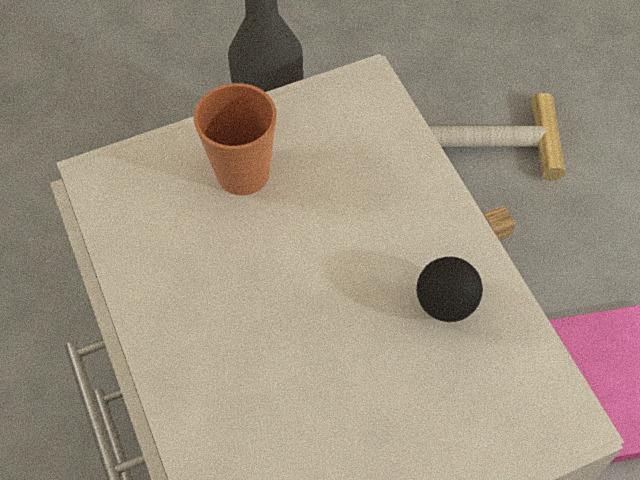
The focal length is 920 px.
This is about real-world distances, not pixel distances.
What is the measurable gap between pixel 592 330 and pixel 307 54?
499mm

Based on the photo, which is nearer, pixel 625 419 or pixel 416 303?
pixel 416 303

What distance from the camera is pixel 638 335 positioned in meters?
0.956

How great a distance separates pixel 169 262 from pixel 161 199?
0.064 meters

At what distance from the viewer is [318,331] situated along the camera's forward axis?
0.737m

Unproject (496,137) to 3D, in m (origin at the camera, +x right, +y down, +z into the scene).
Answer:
(0.207, -0.120, 1.086)

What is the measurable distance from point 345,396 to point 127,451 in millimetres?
310

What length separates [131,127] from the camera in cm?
112.5

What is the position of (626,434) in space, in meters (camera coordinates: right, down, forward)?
(0.299, 0.190, 0.902)

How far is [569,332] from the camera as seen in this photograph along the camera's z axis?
37.72 inches

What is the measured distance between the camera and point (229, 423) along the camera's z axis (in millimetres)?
699

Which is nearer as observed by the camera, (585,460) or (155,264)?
(585,460)

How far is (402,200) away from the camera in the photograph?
2.625 feet

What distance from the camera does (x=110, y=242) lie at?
78.1 cm

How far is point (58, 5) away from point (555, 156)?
0.676 metres

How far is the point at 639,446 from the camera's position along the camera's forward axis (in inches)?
35.27

